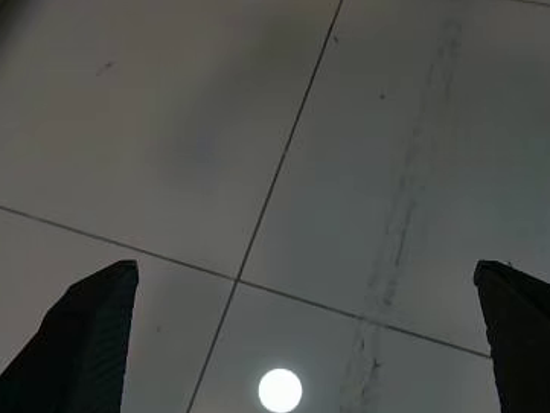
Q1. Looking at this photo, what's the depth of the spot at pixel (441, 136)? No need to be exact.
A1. The range from the camera to the spot at pixel (441, 136) is 85 cm.

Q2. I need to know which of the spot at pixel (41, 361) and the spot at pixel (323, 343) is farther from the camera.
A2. Of the spot at pixel (41, 361) and the spot at pixel (323, 343), the camera is farther from the spot at pixel (323, 343).

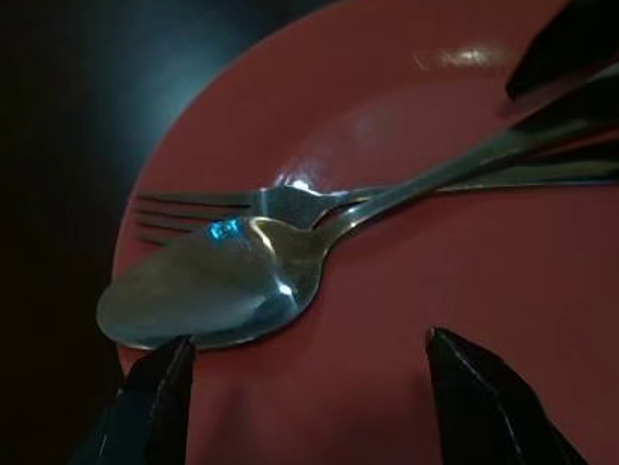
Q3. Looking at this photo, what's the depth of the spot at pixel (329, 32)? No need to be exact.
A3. The range from the camera to the spot at pixel (329, 32) is 21 cm.

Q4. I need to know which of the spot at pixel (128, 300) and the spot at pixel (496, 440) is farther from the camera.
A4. Of the spot at pixel (128, 300) and the spot at pixel (496, 440), the camera is farther from the spot at pixel (128, 300).

